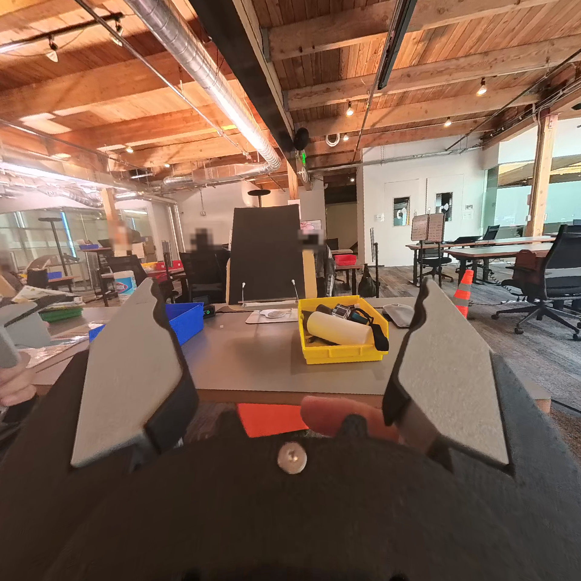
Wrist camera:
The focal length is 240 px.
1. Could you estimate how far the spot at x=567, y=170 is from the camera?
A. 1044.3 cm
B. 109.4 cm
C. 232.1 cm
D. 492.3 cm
D. 492.3 cm
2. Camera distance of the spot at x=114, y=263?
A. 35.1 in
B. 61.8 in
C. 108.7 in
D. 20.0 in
C. 108.7 in
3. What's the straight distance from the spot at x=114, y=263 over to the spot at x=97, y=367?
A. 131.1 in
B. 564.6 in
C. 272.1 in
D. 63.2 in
A. 131.1 in
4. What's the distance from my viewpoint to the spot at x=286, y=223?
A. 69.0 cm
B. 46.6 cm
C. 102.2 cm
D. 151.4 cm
C. 102.2 cm
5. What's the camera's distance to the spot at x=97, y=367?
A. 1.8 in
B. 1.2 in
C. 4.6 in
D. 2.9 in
D. 2.9 in
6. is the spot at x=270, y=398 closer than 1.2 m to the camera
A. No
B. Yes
B. Yes
